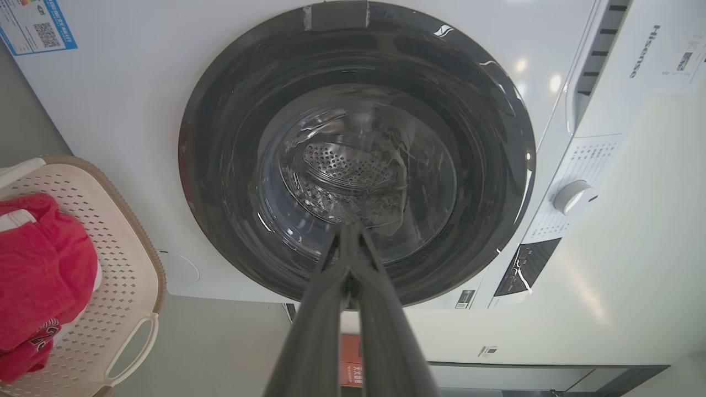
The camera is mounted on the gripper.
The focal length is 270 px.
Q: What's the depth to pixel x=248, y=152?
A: 359 mm.
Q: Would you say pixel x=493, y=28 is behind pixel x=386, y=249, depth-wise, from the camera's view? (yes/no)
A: No.
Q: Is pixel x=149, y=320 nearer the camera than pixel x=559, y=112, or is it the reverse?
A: Pixel x=559, y=112.
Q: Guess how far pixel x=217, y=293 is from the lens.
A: 613 mm.
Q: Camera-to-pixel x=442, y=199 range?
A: 400 mm.
